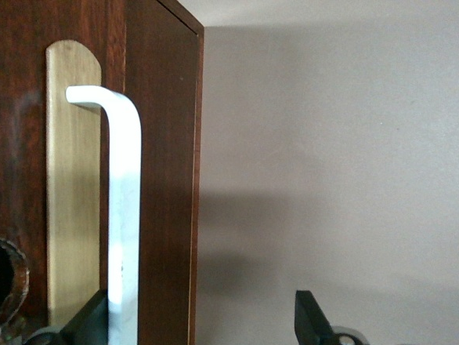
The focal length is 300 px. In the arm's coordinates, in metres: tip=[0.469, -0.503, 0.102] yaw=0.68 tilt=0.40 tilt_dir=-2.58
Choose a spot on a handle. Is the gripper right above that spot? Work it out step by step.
Handle: at (121, 110)
Spot straight below the gripper: (263, 255)
Error right in the image ≈ -0.014 m
Error up in the image ≈ 0.099 m
Image right, in the arm's axes = (cos(yaw), sin(yaw)) = (cos(0.68), sin(0.68)) = (0.778, 0.629)
Image up, in the arm's axes = (-sin(yaw), cos(yaw)) = (-0.629, 0.778)
Move = error right × image right + error up × image up = -0.014 × (0.778, 0.629) + 0.099 × (-0.629, 0.778) = (-0.073, 0.068) m
New position = tip + move = (0.469, -0.503) + (-0.073, 0.068) = (0.396, -0.435) m
Length of the move = √((-0.073)² + 0.068²) = 0.100 m
Lined up (within 0.02 m)? 0.100 ≥ 0.02, so no
